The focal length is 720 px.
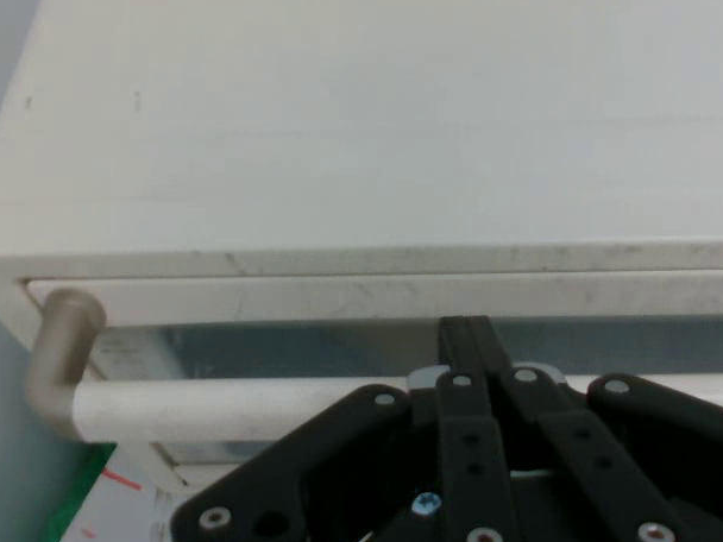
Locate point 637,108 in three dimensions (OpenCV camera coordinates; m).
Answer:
(0.104, -0.061, 0.273)

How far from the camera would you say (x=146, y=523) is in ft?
1.65

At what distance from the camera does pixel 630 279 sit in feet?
0.84

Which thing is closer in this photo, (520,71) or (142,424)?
(142,424)

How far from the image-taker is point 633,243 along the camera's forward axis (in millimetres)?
243

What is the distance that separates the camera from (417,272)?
255 millimetres

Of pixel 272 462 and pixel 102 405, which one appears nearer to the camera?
pixel 272 462

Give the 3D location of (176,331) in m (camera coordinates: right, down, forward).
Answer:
(-0.079, 0.026, 0.306)

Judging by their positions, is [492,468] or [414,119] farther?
[414,119]

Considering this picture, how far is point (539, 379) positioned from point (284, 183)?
0.458ft

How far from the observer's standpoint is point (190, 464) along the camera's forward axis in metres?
0.44

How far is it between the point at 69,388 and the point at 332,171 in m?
0.12

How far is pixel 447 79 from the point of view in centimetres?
28.5

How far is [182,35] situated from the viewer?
0.993 feet

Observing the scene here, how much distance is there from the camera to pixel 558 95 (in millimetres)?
278

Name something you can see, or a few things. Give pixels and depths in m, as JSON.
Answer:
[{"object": "oven", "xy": [370, 130], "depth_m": 0.272}]

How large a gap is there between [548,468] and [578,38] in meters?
0.22

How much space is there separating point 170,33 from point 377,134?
10.4 centimetres
